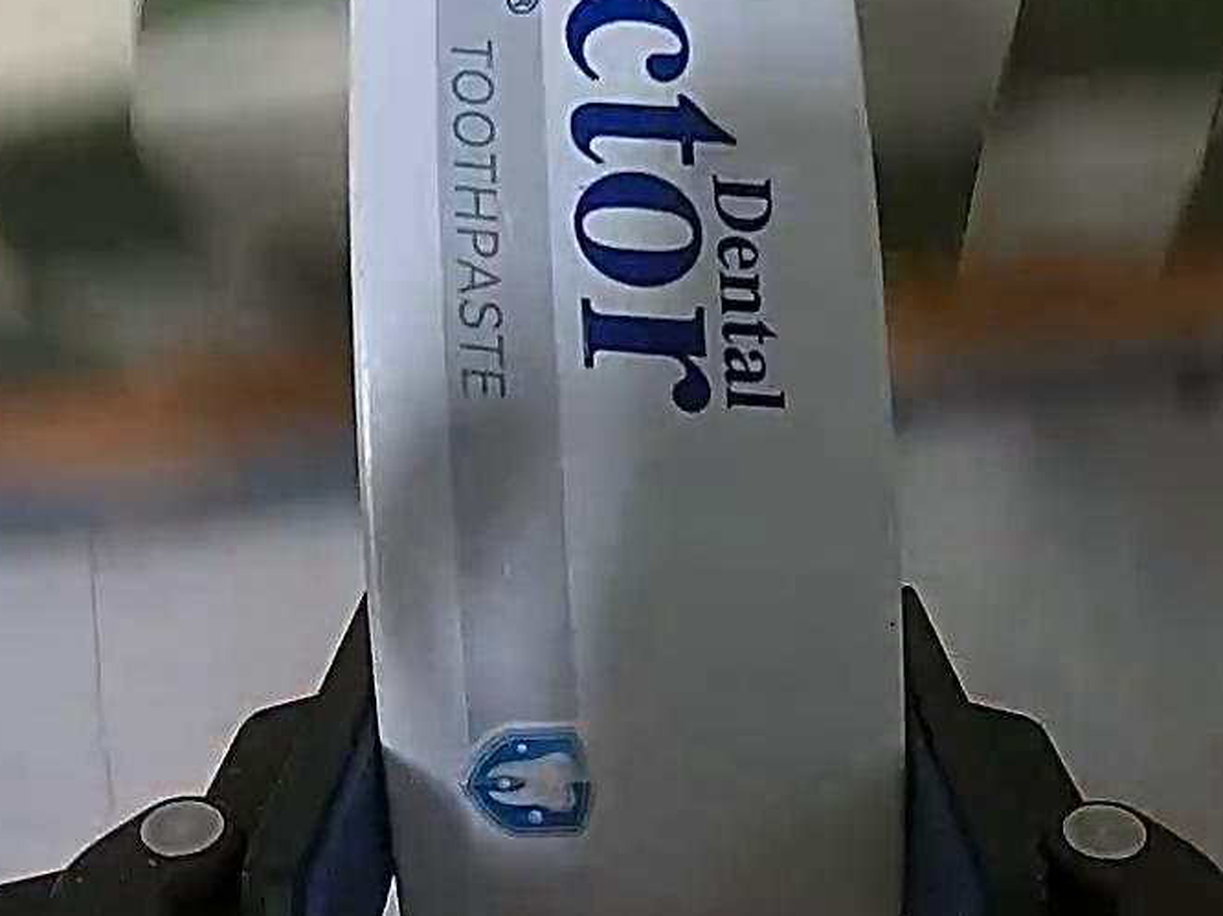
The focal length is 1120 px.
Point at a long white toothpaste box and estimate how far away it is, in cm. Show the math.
Location: (623, 380)
Edges: (365, 503), (891, 474)
Span in the image = sqrt((891 - 365)^2 + (503 - 474)^2) = 527 px
Real span: about 4.5 cm
Depth = focal length * real span / span in the image = 1120 * 4.5 / 527 = 9.6 cm
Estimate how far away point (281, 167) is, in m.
0.237
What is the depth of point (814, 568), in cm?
9.4
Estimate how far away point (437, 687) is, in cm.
9.1
